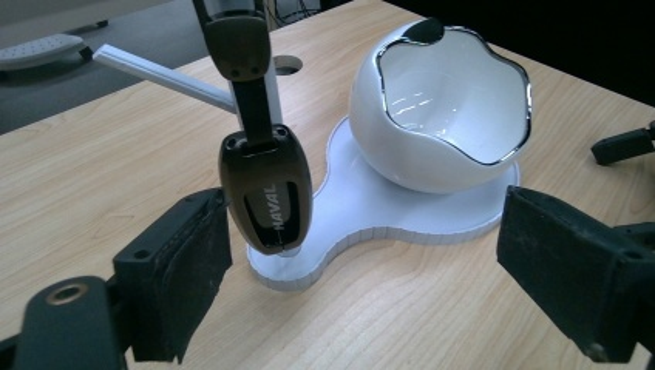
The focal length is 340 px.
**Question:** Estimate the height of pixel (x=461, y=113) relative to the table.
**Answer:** It's 4.1 cm up.

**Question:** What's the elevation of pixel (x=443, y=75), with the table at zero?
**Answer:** It's 6.6 cm up.

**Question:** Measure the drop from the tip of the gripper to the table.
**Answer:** I'd estimate 13.2 cm.

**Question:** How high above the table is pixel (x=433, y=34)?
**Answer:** Its height is 11.6 cm.

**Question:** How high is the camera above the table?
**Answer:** The camera is at 22.3 cm.

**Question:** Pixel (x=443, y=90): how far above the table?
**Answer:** Its height is 5.4 cm.

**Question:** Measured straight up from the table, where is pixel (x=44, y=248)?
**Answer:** Its height is 0.0 cm.

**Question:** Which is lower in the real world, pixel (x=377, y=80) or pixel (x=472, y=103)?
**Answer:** Pixel (x=472, y=103) is lower.

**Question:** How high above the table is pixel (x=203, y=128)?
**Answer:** Its height is 0.0 cm.

